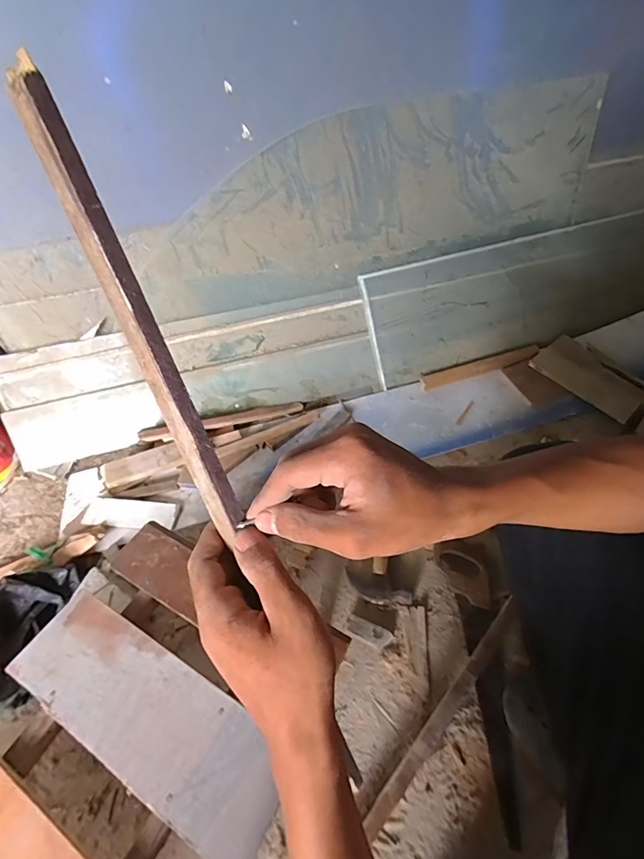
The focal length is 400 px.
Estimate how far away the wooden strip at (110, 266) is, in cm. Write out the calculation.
Opposite edges: (16, 62), (235, 532)
True size ≈ 28.5 cm
Apparent size = sqrt((235 - 16)^2 + (532 - 62)^2) = 519 px
Depth = focal length * true size / apparent size = 400 * 28.5 / 519 = 22.0 cm
